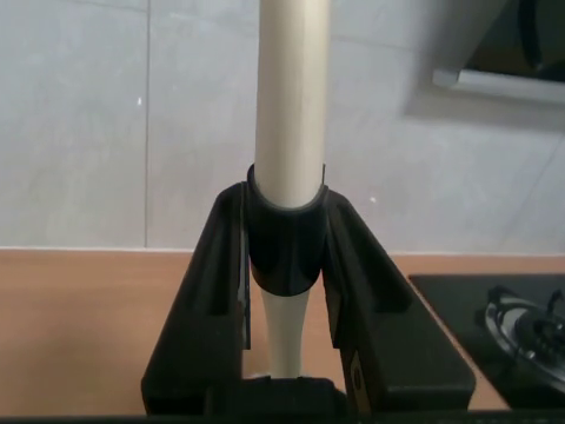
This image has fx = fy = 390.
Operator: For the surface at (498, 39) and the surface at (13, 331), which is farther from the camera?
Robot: the surface at (498, 39)
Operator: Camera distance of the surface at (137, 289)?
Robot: 59.3 cm
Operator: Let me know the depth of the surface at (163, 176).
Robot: 66.8 cm
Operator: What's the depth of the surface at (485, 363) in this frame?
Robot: 63.3 cm
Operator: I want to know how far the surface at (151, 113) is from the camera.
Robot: 60.5 cm
